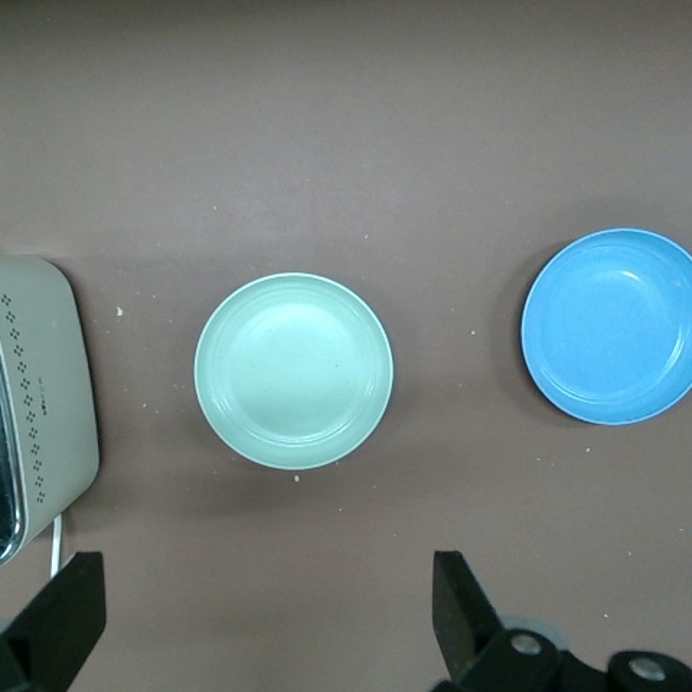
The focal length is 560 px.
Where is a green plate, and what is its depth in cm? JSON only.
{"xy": [293, 353], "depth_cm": 57.6}
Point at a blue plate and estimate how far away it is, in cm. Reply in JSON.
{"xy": [620, 317], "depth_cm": 57.2}
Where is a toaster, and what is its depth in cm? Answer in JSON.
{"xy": [2, 309], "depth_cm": 42.1}
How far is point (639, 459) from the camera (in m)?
0.596
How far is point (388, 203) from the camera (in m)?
0.567
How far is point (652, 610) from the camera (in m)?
0.616
